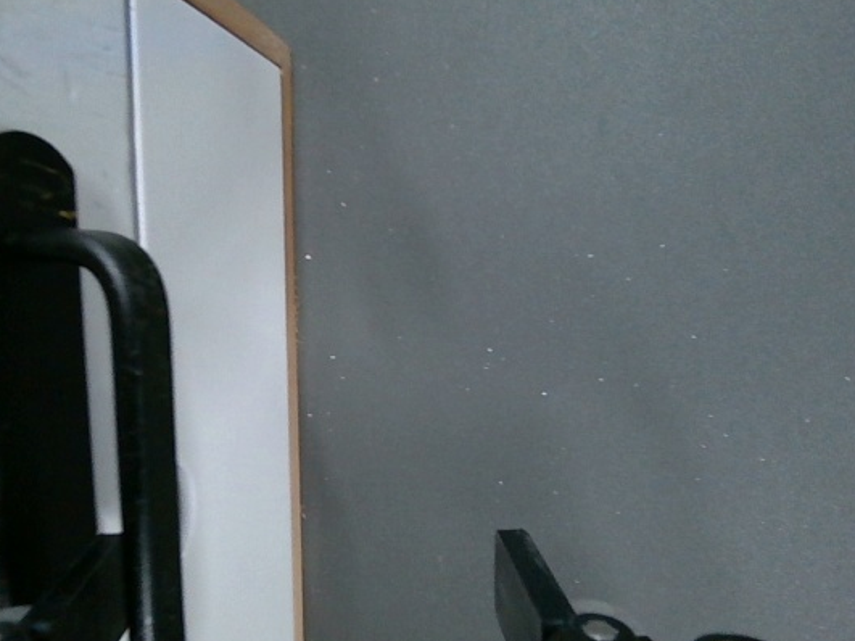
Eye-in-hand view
**Side of the single black handle near [139, 429] with respect to the end effector: left or right?
[A] left
[B] right**
A

**Report the depth value at the single black handle near [139, 429].
[A] 33.3cm
[B] 12.7cm
[C] 7.9cm
[D] 20.6cm**
B

**How much up-down offset separates the single black handle near [139, 429] from the TCP's approach line in the tool frame?
[A] up 4.6cm
[B] down 4.6cm**
A

